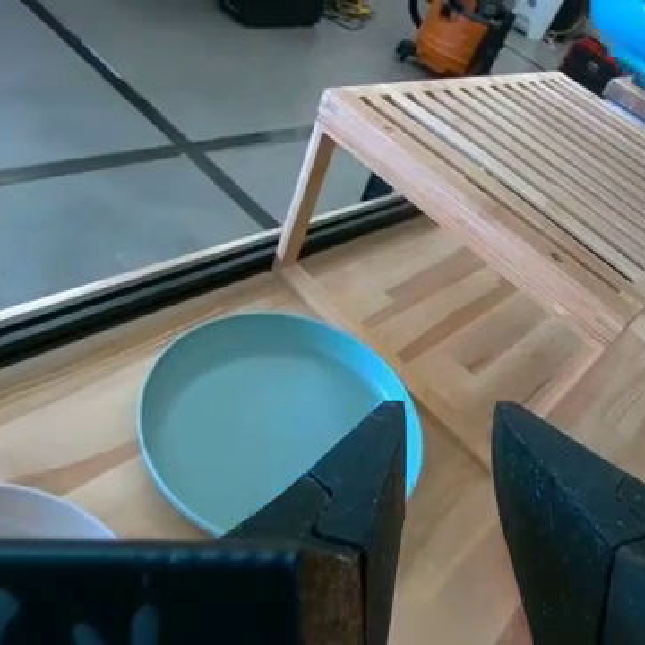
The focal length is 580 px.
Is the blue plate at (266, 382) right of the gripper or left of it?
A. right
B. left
B
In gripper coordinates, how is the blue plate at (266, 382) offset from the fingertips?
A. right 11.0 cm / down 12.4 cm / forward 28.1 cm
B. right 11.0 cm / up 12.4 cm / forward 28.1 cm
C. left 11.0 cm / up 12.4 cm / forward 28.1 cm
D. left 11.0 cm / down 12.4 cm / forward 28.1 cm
D
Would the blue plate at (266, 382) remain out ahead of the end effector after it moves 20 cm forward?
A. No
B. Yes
B
